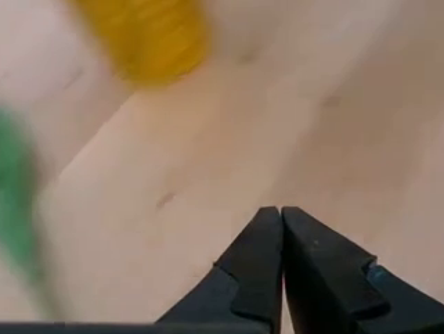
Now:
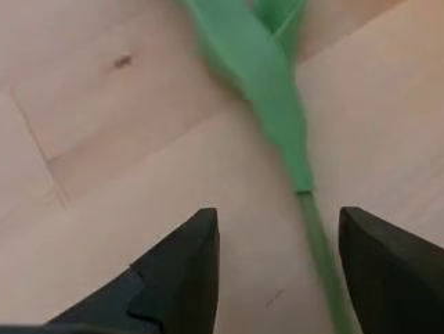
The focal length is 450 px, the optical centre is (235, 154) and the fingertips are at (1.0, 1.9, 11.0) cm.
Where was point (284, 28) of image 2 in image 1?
[14, 181]
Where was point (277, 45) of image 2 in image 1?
[4, 198]
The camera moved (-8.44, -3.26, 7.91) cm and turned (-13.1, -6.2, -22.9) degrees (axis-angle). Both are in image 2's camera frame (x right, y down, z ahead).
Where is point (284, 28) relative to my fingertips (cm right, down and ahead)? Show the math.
Match in image 1: (14, 181)
Lens distortion: small
With the camera's turn undone = (14, 181) rotated by (13.1, 6.2, 22.9) degrees = (91, 3)
Disparity in x = 91 - 284 = -193 px
Pixels from centre = 91 - 235 = -144 px
Depth = (focal length · move right - pixels from centre · move ahead) / disparity = (450 · (-8.44) - (-144) · 7.91) / (-193) = (-3798 - (-1139.04)) / (-193) = -2658.96 / (-193) = 13.8 cm
Right of the camera = (x - centre x) · depth / focal length = (284 - 235) · 13.8 / 450 = 1.5 cm
Down from the camera = (y - centre y) · depth / focal length = (28 - 154) · 13.8 / 450 = -3.9 cm
From the fingertips = (right, down, depth) - fingertips = (1.5, -3.9, 13.8) - (1.0, 1.9, 11.0) = (0.5, -5.8, 2.8) cm
Between the fingers? no
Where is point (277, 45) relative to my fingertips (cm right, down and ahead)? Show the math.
Match in image 1: (4, 198)
Lens distortion: small
With the camera's turn undone = (4, 198) rotated by (13.1, 6.2, 22.9) degrees = (78, 15)
Disparity in x = 78 - 277 = -199 px
Pixels from centre = 78 - 235 = -157 px
Depth = (focal length · move right - pixels from centre · move ahead) / disparity = (450 · (-8.44) - (-157) · 7.91) / (-199) = (-3798 - (-1241.87)) / (-199) = -2556.13 / (-199) = 12.8 cm
Right of the camera = (x - centre x) · depth / focal length = (277 - 235) · 12.8 / 450 = 1.2 cm
Down from the camera = (y - centre y) · depth / focal length = (45 - 154) · 12.8 / 450 = -3.1 cm
From the fingertips = (right, down, depth) - fingertips = (1.2, -3.1, 12.8) - (1.0, 1.9, 11.0) = (0.2, -5.0, 1.8) cm
Between the fingers? no
